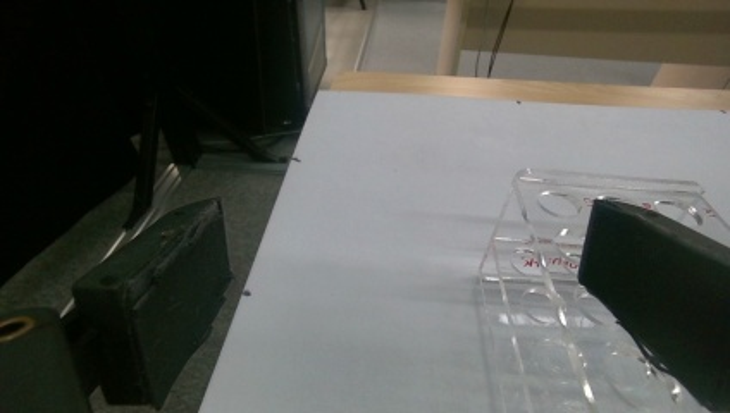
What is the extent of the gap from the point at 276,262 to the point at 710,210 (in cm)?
19.4

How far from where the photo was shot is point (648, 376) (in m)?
0.166

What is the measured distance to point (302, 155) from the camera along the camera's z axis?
29.3 centimetres

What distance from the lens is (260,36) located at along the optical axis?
1210 mm

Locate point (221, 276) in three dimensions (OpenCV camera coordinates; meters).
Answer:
(-0.032, 0.016, 0.084)

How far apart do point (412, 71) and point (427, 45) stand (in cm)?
45.8

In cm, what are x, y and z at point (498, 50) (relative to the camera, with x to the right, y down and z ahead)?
(51.5, -59.9, 142.9)

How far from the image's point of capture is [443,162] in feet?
0.954

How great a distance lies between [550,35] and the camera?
4.504 ft

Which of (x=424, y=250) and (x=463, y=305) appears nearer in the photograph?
(x=463, y=305)

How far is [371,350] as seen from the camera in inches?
6.93

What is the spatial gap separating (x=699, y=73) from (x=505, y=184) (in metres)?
1.991

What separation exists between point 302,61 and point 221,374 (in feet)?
4.489

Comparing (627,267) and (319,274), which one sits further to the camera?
(319,274)

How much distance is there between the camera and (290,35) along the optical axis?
1.279 meters

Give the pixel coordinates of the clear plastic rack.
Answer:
(569, 284)

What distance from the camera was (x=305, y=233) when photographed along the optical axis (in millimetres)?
231

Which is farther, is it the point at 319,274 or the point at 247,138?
the point at 247,138
